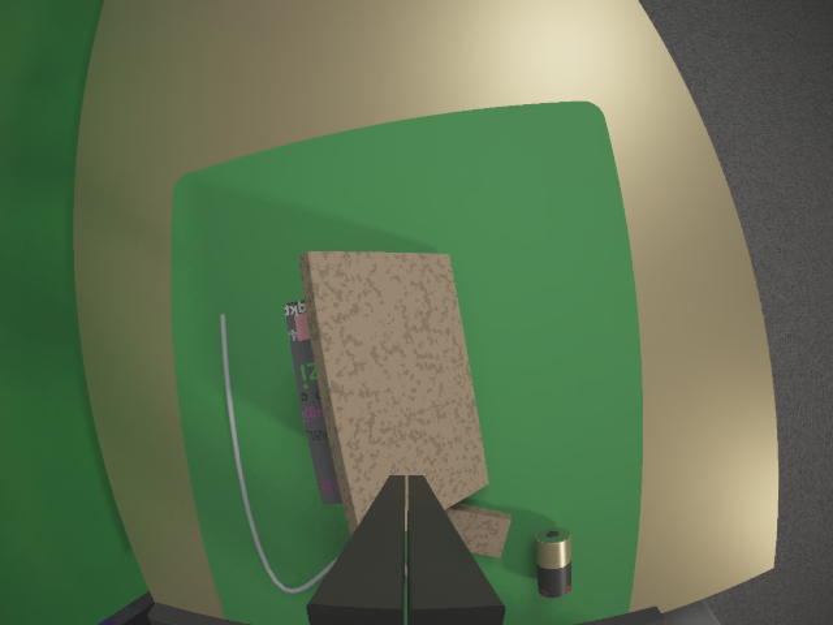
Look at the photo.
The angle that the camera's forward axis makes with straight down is 11°.
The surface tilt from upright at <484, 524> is 89°.
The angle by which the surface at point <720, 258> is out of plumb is 90°.
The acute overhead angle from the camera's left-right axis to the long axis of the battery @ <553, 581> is 82°.
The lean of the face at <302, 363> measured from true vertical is 90°.
